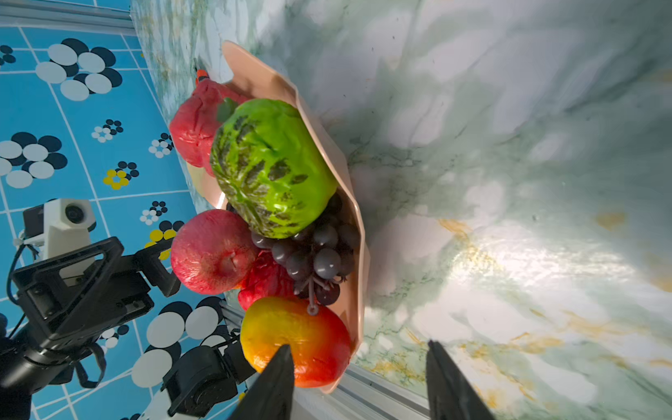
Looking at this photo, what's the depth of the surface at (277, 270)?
It's 23.3 centimetres away.
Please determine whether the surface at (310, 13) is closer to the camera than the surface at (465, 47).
nope
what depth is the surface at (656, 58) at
The camera is 8.3 centimetres from the surface at (656, 58).
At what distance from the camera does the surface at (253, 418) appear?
6.3 centimetres or so.
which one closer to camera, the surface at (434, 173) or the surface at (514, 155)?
The surface at (514, 155), I think.
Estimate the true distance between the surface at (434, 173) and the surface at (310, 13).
roughly 15.1 centimetres
